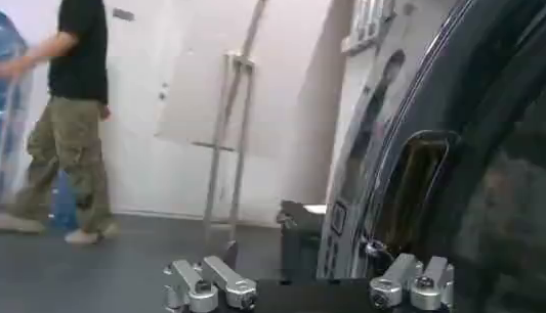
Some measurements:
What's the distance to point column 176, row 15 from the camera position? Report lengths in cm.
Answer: I'd estimate 305.1 centimeters.
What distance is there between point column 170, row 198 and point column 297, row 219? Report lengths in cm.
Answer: It comes to 192.1 centimeters.
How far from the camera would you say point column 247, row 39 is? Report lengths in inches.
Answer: Estimated at 54.2 inches.
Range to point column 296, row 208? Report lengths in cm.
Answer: Point column 296, row 208 sits about 162.9 centimeters away.
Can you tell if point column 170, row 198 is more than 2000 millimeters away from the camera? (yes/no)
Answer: yes
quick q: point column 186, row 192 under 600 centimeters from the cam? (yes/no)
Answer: yes
